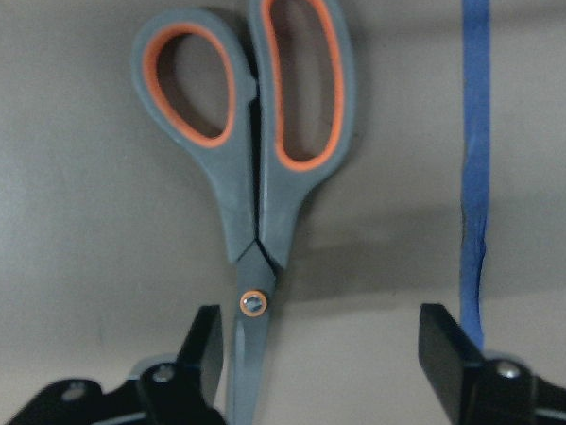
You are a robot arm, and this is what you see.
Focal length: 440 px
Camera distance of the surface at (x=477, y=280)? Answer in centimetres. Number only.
18.1
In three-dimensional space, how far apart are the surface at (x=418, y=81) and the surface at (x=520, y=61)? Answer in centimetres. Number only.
4.0
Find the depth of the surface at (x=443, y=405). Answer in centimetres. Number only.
11.9
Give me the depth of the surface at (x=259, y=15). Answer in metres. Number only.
0.157
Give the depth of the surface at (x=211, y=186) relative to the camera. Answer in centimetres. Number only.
17.6
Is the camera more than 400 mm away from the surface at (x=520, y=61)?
no
